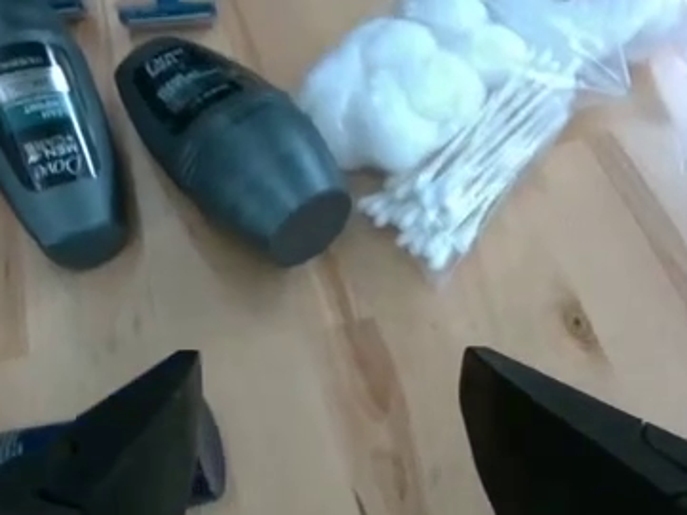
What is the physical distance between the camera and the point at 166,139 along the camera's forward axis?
0.192 meters

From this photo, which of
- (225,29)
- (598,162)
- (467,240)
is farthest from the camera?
(225,29)

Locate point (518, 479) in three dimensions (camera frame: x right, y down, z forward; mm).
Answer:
(24, 31, 88)

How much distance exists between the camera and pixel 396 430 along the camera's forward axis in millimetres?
184

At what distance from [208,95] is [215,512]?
12.4 centimetres

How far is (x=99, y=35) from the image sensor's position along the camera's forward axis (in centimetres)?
25.4

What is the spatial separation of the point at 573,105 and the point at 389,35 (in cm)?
7.8

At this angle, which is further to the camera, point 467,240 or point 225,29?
point 225,29

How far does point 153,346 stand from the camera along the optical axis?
0.630 feet

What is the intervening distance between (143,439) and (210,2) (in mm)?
227

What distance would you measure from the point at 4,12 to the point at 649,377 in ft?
0.791

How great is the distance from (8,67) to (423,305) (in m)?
0.156

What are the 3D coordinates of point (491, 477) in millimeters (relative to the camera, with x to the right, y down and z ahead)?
(23, 34, 96)

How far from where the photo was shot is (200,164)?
18.4cm

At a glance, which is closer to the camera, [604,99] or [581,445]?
[581,445]

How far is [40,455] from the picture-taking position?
64 mm

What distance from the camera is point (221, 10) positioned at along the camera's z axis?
265 mm

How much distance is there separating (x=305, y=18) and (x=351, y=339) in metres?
0.146

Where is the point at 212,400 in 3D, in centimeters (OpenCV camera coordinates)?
(-4.0, 4.4, 18.5)

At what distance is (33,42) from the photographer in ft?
0.656

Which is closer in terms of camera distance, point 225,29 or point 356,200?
point 356,200

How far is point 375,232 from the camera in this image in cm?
21.5

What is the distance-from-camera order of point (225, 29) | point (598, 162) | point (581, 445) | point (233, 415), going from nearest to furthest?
point (581, 445), point (233, 415), point (598, 162), point (225, 29)
